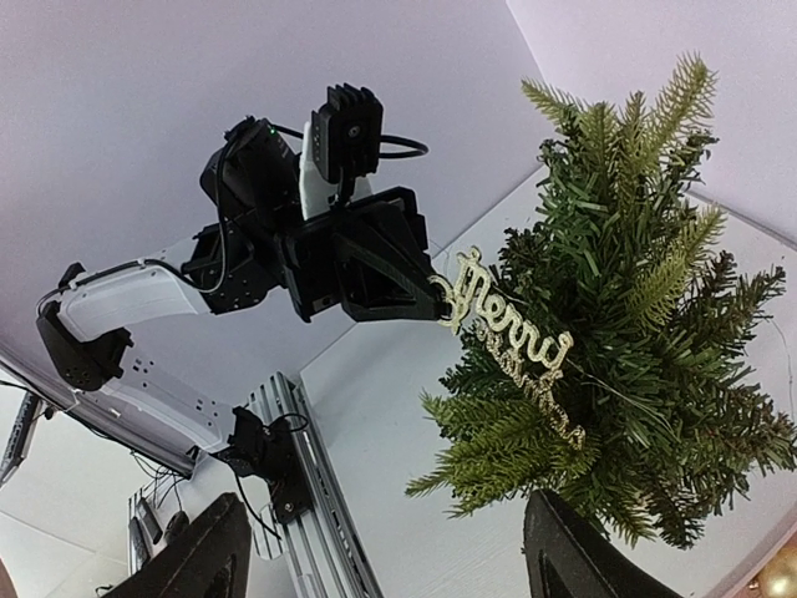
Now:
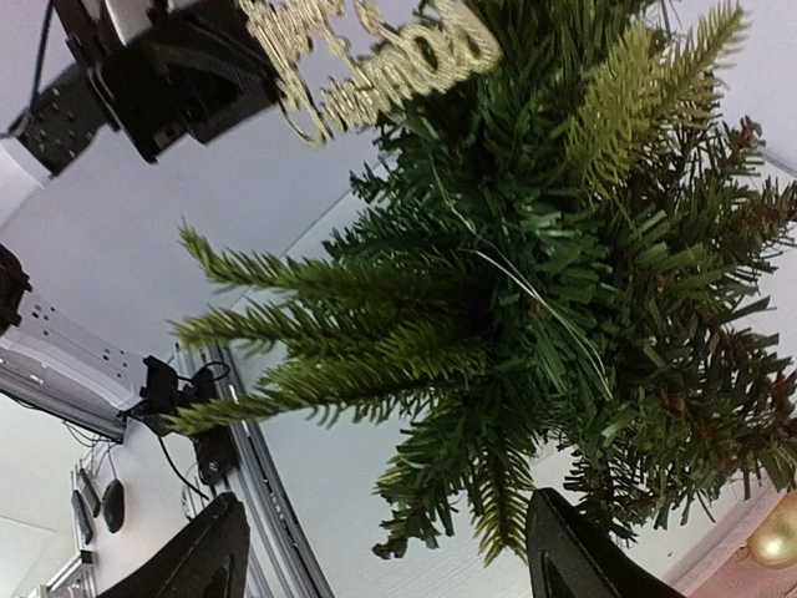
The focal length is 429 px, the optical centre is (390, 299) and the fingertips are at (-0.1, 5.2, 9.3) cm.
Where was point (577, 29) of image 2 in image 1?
[633, 237]
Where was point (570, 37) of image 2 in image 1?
[629, 243]
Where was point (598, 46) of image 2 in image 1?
[643, 244]
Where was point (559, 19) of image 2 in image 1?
[624, 232]
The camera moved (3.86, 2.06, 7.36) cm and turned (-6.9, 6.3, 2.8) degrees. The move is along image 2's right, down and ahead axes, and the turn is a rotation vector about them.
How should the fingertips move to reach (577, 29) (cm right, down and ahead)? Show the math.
Match in image 1: (633, 237)
Lens distortion: too large to triangulate
Depth by eye ~ 8.3 cm
Right of the camera ~ 4.6 cm
Down from the camera ~ -6.6 cm
From the fingertips = (right, down, depth) - fingertips = (4.6, -6.6, 8.3) - (-0.1, 5.2, 9.3) = (4.7, -11.8, -1.0) cm
Between the fingers? no
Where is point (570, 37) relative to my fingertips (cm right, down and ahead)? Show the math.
Match in image 1: (629, 243)
Lens distortion: too large to triangulate
Depth by eye ~ 8.5 cm
Right of the camera ~ 4.4 cm
Down from the camera ~ -6.4 cm
From the fingertips = (right, down, depth) - fingertips = (4.4, -6.4, 8.5) - (-0.1, 5.2, 9.3) = (4.5, -11.6, -0.8) cm
Between the fingers? no
